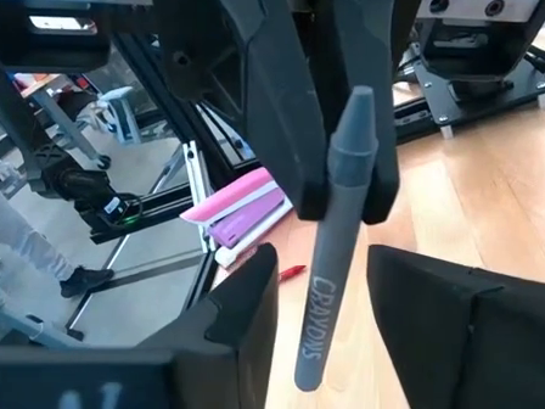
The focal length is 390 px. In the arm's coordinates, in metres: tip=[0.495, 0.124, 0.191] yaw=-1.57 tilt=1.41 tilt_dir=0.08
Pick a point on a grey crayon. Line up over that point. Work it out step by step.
Grey crayon: at (332, 217)
Where the gripper would land: (333, 255)
Gap right in the picture: about 0.010 m
Gap up in the picture: about -0.026 m (measured parallel to the ground, though from here the point appears above the landing spot)
Picture right, in the arm's axes = (cos(yaw), sin(yaw)) = (cos(-1.57), sin(-1.57)) = (0.001, -1.000)
Picture up, in the arm's axes = (-sin(yaw), cos(yaw)) = (1.000, 0.001)
Move = gap right * picture right + gap up * picture up = 0.010 * (0.001, -1.000) + (-0.026) * (1.000, 0.001) = (-0.026, -0.010) m
Goal = tip + move = (0.495, 0.124) + (-0.026, -0.010) = (0.469, 0.114) m
Distance to move = sqrt((-0.026)^2 + (-0.010)^2) = 0.028 m
Lined up already (within 0.02 m)? 0.028 >= 0.02, so no
